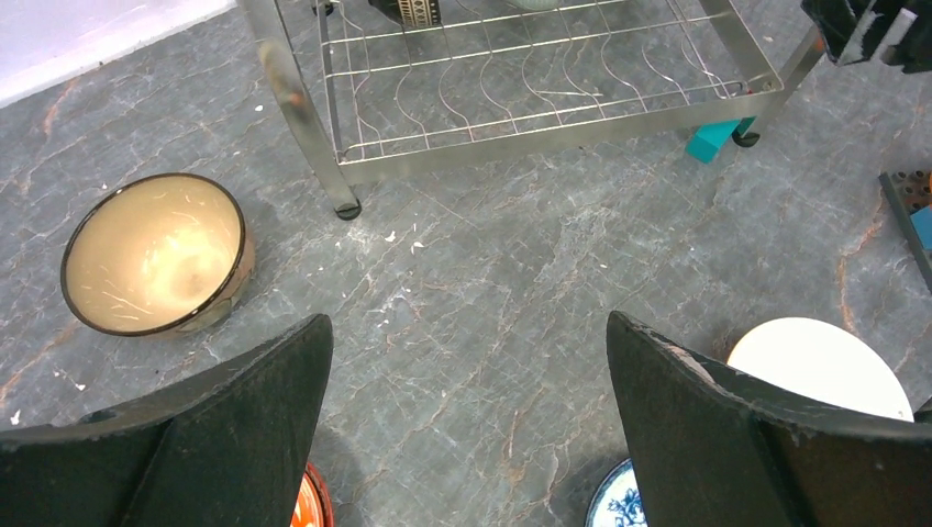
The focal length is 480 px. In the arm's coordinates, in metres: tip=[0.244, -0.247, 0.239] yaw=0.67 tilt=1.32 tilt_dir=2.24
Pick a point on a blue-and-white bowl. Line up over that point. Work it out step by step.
Blue-and-white bowl: pixel (610, 496)
Spot straight below the gripper: (477, 419)
Offset right in the picture ≈ 0.086 m
Offset up in the picture ≈ -0.052 m
Picture right, in the arm's axes = (cos(yaw), sin(yaw)) = (cos(0.67), sin(0.67)) = (0.784, 0.621)
Picture up, in the arm's axes = (-sin(yaw), cos(yaw)) = (-0.621, 0.784)
Move = offset right × picture right + offset up × picture up = 0.086 × (0.784, 0.621) + (-0.052) × (-0.621, 0.784) = (0.100, 0.013) m
New position = tip + move = (0.244, -0.247) + (0.100, 0.013) = (0.344, -0.234) m
Distance to move = √(0.100² + 0.013²) = 0.101 m
Lined up before moving (within 0.02 m)? 0.101 ≥ 0.02, so no
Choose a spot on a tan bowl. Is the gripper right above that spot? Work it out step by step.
Tan bowl: pixel (159, 251)
Spot straight below the gripper: (477, 419)
Offset right in the picture ≈ -0.259 m
Offset up in the picture ≈ 0.131 m
Picture right, in the arm's axes = (cos(yaw), sin(yaw)) = (cos(0.67), sin(0.67)) = (0.784, 0.621)
Picture up, in the arm's axes = (-sin(yaw), cos(yaw)) = (-0.621, 0.784)
Move = offset right × picture right + offset up × picture up = -0.259 × (0.784, 0.621) + 0.131 × (-0.621, 0.784) = (-0.284, -0.058) m
New position = tip + move = (0.244, -0.247) + (-0.284, -0.058) = (-0.040, -0.305) m
Distance to move = √((-0.284)² + (-0.058)²) = 0.290 m
Lined up (within 0.02 m)? 0.290 ≥ 0.02, so no
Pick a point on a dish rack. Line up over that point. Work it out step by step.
Dish rack: pixel (499, 85)
Spot straight below the gripper: (477, 419)
Offset right in the picture ≈ 0.027 m
Offset up in the picture ≈ 0.323 m
Picture right, in the arm's axes = (cos(yaw), sin(yaw)) = (cos(0.67), sin(0.67)) = (0.784, 0.621)
Picture up, in the arm's axes = (-sin(yaw), cos(yaw)) = (-0.621, 0.784)
Move = offset right × picture right + offset up × picture up = 0.027 × (0.784, 0.621) + 0.323 × (-0.621, 0.784) = (-0.179, 0.270) m
New position = tip + move = (0.244, -0.247) + (-0.179, 0.270) = (0.065, 0.023) m
Distance to move = √((-0.179)² + 0.270²) = 0.324 m
Lined up before moving (within 0.02 m)? 0.324 ≥ 0.02, so no
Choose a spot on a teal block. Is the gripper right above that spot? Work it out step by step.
Teal block: pixel (710, 137)
Spot straight below the gripper: (477, 419)
Offset right in the picture ≈ 0.212 m
Offset up in the picture ≈ 0.235 m
Picture right, in the arm's axes = (cos(yaw), sin(yaw)) = (cos(0.67), sin(0.67)) = (0.784, 0.621)
Picture up, in the arm's axes = (-sin(yaw), cos(yaw)) = (-0.621, 0.784)
Move = offset right × picture right + offset up × picture up = 0.212 × (0.784, 0.621) + 0.235 × (-0.621, 0.784) = (0.020, 0.316) m
New position = tip + move = (0.244, -0.247) + (0.020, 0.316) = (0.264, 0.069) m
Distance to move = √(0.020² + 0.316²) = 0.317 m
Lined up (within 0.02 m)? 0.317 ≥ 0.02, so no
